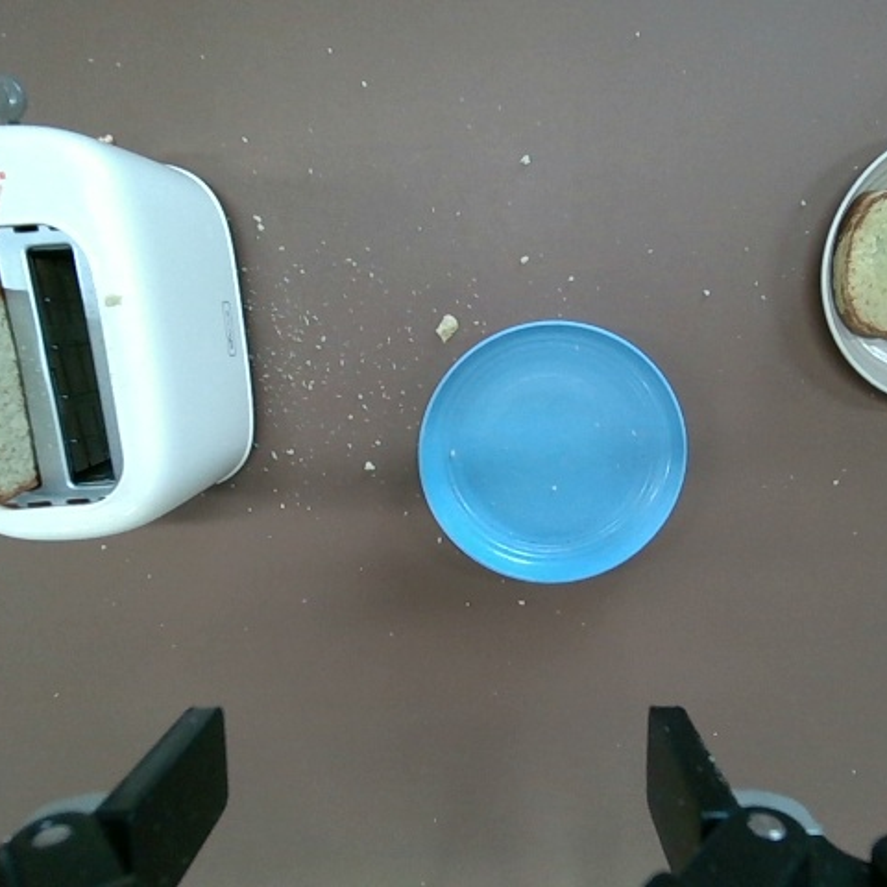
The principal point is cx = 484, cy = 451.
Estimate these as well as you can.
Taking the camera as the origin, where is the white toaster? Express it as x, y, z in cm along x right, y down, z forward.
Answer: (-17.7, -7.6, 39.5)
